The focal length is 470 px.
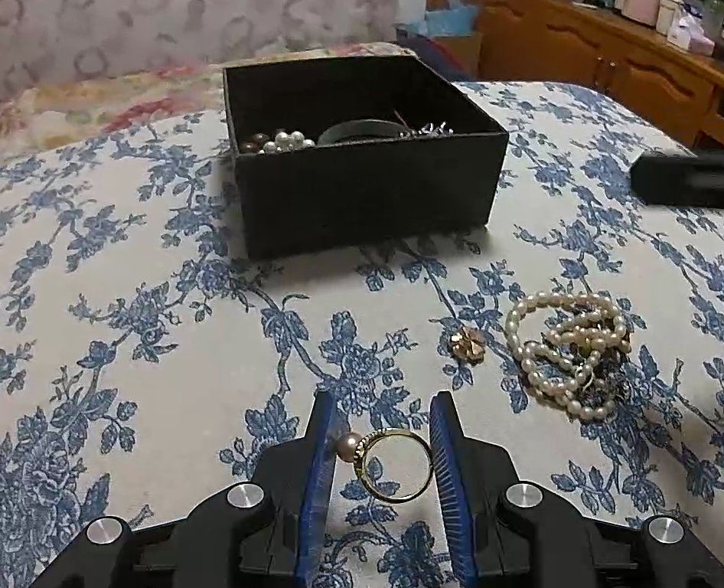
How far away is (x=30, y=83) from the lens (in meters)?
1.498

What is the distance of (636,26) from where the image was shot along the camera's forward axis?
4.022 feet

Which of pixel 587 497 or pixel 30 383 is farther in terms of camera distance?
pixel 30 383

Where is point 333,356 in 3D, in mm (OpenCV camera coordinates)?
(-11, 24, 184)

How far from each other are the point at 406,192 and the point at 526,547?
0.175 m

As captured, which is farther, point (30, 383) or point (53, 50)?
point (53, 50)

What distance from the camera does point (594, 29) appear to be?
1254 mm

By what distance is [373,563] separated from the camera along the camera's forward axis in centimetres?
12.7

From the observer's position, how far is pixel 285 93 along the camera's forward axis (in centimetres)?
28.1

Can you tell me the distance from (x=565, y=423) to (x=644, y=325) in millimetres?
79

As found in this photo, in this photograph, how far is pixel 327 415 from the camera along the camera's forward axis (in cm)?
11.1

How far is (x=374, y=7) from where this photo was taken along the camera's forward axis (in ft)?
6.280

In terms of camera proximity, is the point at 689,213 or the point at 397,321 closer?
the point at 397,321

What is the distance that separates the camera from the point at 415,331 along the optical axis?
195 millimetres

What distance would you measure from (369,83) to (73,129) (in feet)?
3.315

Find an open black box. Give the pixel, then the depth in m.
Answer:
(371, 197), 0.212 m

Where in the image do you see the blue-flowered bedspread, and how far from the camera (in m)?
(80, 381), 0.166 m

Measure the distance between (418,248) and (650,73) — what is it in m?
1.386

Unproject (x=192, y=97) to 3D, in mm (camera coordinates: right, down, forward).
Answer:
(-434, -494, 1067)

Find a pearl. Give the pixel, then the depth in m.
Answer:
[396,469], 0.150 m

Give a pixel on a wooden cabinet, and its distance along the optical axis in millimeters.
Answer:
[616, 52], 1211 millimeters
